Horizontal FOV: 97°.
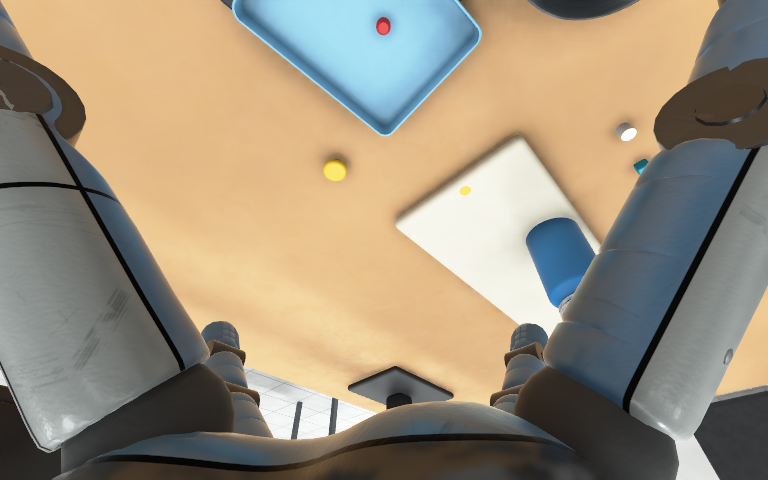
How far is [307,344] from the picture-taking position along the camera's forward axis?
0.683m

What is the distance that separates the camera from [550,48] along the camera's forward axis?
0.305 m

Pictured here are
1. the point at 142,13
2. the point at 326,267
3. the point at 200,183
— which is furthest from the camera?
the point at 326,267

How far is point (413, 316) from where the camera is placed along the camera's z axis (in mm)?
611

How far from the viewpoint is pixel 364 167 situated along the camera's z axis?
0.392 m

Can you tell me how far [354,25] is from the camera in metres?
0.283

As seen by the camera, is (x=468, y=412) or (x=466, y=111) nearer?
(x=468, y=412)

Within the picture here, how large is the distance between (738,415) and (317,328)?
9.987 ft

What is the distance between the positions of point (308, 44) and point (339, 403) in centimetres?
312.0

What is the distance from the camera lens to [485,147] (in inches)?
14.72

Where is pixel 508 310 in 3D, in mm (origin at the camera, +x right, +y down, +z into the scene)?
(207, 117, 566)

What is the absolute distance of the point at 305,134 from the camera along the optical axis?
1.191ft

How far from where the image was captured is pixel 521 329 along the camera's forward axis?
6.97 inches

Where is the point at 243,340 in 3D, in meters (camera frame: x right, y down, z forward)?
(-0.277, 0.198, 0.672)

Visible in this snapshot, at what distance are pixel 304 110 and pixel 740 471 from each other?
10.649ft

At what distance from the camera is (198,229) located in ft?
1.510

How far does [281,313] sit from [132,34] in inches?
17.22

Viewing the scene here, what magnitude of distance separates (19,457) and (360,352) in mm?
483

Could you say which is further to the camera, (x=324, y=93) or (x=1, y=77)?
(x=324, y=93)

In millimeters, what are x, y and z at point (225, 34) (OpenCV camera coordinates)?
(-138, -179, 297)

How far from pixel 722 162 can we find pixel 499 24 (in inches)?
12.06

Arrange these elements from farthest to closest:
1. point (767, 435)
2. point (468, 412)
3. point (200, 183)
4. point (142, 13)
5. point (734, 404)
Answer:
point (734, 404) > point (767, 435) > point (200, 183) > point (142, 13) > point (468, 412)

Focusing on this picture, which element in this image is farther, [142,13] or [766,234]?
[142,13]
